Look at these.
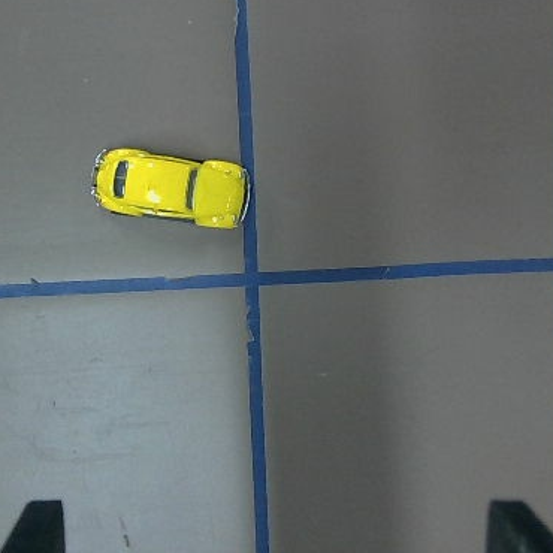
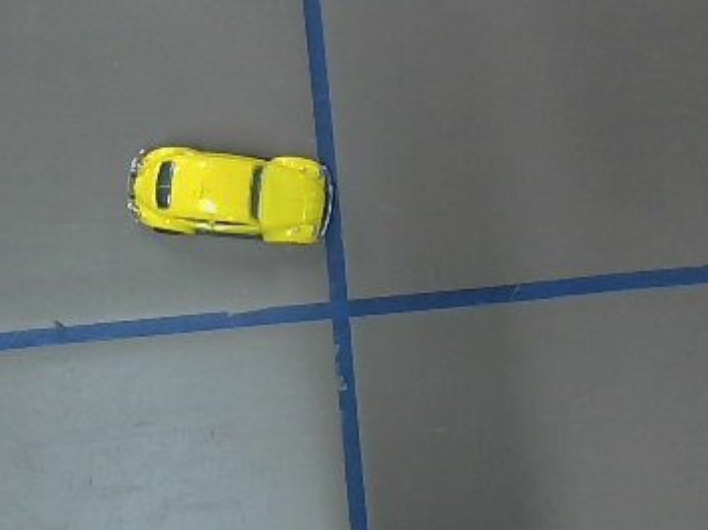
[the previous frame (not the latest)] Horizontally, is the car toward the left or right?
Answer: left
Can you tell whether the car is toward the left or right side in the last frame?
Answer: left
